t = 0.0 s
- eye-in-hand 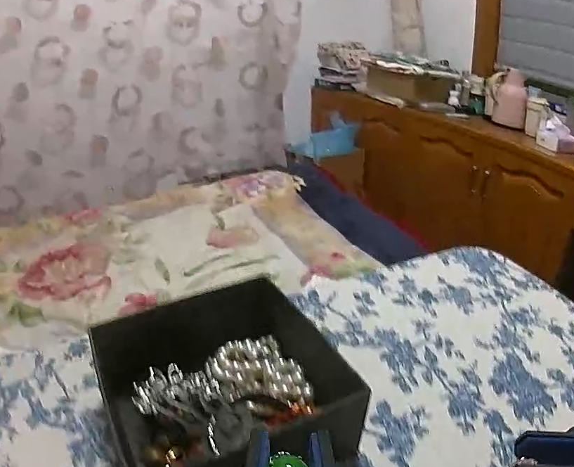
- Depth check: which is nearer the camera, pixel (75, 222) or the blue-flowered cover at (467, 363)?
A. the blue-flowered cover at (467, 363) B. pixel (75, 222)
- A. the blue-flowered cover at (467, 363)
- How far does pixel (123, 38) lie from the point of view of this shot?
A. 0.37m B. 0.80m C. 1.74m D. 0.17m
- C. 1.74m
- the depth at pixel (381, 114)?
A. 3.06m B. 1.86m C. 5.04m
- B. 1.86m
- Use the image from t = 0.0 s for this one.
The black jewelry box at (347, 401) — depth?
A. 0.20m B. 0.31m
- A. 0.20m
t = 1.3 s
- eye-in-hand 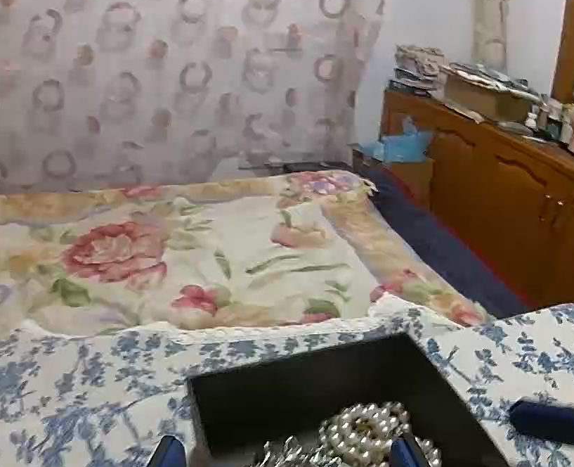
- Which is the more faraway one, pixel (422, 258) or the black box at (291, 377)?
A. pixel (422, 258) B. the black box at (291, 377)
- A. pixel (422, 258)
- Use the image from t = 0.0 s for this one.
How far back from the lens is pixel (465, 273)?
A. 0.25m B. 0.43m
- B. 0.43m
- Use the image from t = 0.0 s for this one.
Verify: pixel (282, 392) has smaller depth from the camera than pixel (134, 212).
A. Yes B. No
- A. Yes
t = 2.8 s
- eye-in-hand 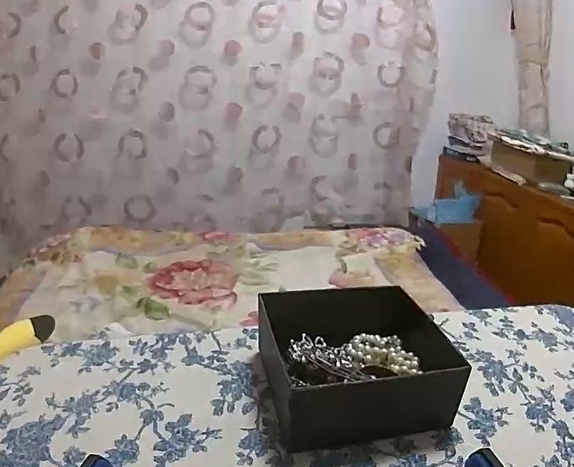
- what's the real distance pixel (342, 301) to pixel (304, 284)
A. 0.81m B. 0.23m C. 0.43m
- A. 0.81m
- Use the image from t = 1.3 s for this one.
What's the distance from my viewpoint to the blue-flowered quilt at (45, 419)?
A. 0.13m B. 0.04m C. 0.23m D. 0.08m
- C. 0.23m
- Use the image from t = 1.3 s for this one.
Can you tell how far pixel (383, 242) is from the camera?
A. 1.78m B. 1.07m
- B. 1.07m
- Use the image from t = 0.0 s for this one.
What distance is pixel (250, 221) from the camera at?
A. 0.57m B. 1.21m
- B. 1.21m
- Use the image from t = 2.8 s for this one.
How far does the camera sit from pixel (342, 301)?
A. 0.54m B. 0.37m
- B. 0.37m
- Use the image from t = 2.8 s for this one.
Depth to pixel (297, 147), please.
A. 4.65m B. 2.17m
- B. 2.17m
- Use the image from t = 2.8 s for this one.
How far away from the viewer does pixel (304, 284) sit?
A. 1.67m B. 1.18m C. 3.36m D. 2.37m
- B. 1.18m
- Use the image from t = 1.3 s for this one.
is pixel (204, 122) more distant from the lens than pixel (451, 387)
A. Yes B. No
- A. Yes
